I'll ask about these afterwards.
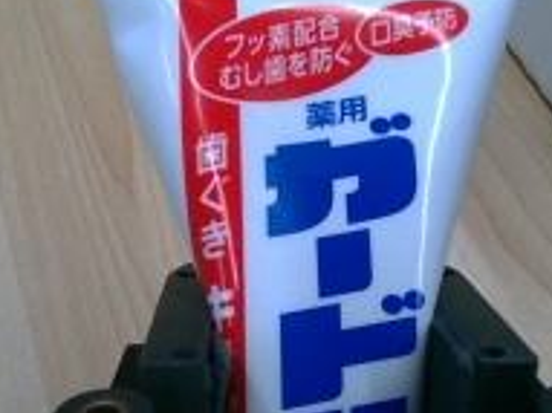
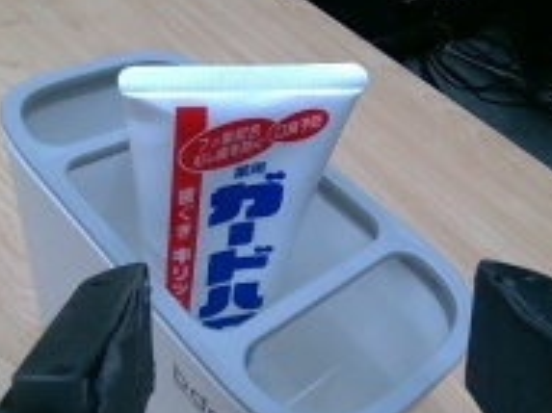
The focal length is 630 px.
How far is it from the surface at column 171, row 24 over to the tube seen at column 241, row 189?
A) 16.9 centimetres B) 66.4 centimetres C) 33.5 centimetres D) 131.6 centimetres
C)
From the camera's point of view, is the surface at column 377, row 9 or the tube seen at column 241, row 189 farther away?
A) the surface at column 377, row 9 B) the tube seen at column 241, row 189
A)
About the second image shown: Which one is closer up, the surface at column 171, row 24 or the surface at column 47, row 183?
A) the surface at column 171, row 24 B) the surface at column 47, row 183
B)
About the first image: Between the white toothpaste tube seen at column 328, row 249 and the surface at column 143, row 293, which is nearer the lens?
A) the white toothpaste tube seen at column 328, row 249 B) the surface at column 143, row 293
A)
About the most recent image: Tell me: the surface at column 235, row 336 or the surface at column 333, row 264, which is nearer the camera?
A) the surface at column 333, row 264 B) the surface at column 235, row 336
B)
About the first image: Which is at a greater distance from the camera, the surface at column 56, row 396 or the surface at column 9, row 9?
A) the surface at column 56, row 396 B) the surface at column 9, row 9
B)
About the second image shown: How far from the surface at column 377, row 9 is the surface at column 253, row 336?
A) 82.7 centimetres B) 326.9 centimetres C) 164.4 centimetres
C)
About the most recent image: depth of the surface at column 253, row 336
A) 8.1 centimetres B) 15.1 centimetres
B)
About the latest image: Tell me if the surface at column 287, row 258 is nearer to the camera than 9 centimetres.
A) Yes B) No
B)
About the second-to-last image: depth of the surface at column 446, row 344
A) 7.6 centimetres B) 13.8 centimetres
A)
